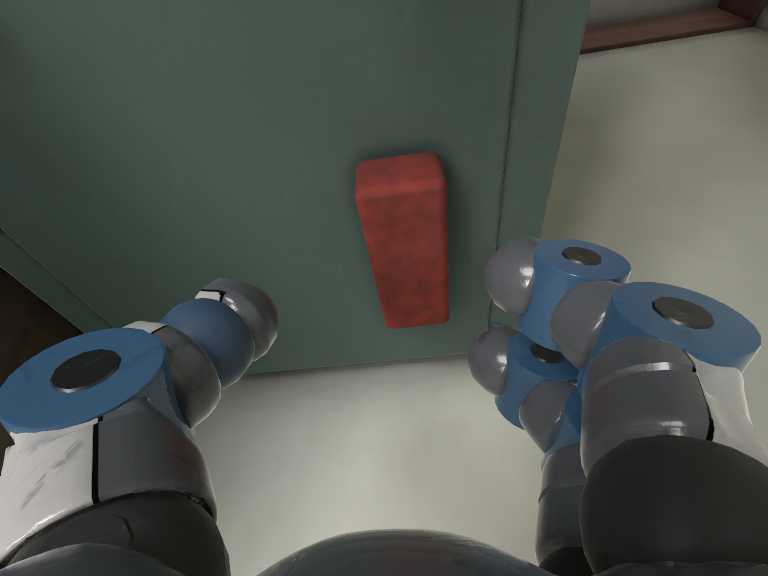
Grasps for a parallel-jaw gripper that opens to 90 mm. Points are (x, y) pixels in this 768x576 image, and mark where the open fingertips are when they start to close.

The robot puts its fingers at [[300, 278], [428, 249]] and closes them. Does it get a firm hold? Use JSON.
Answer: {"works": false, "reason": "finger_hits_object"}

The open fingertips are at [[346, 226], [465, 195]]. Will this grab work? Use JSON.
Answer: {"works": true}

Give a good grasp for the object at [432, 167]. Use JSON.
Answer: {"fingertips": [[349, 248], [467, 234]]}

